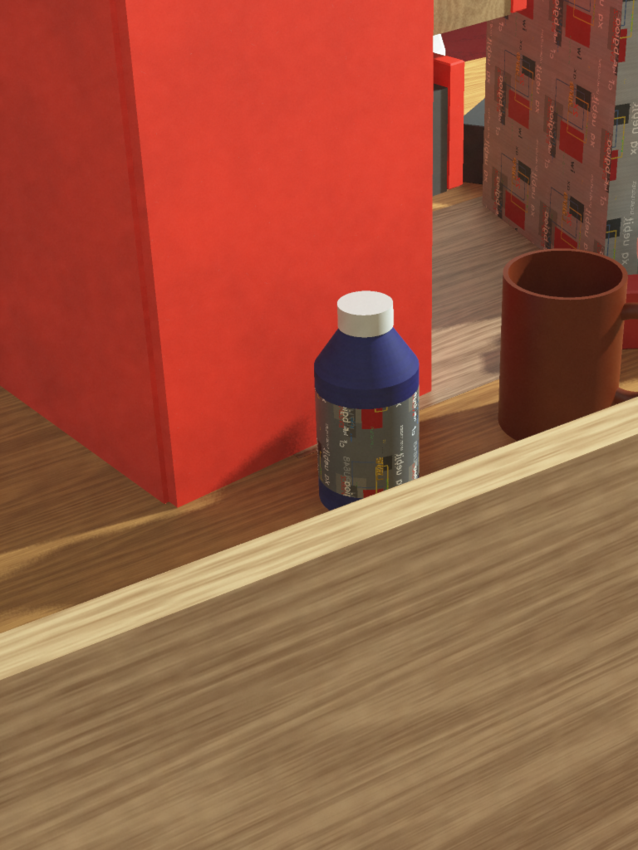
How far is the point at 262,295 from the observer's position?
79.4 centimetres

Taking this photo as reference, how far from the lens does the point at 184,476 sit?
0.807 metres

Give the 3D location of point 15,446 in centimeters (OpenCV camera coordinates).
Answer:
(-18.8, 1.3, 88.0)

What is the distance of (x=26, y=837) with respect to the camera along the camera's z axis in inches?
16.97

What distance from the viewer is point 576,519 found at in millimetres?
506

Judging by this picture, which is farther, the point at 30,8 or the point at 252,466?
the point at 252,466

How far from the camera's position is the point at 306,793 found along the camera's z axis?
0.491 metres

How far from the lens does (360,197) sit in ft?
2.674

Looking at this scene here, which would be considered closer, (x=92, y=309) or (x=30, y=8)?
(x=30, y=8)

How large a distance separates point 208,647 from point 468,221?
0.781 m

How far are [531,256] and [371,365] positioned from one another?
16.2 centimetres

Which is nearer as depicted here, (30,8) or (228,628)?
(228,628)

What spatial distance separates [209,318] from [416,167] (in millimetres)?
161

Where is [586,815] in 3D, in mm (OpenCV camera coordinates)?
(112, 163, 592)

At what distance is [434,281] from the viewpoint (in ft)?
3.496

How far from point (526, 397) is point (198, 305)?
0.209 meters

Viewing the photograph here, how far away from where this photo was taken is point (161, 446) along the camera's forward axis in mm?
799

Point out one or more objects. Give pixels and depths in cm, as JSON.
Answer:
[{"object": "bottle", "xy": [365, 403], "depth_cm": 75.7}]
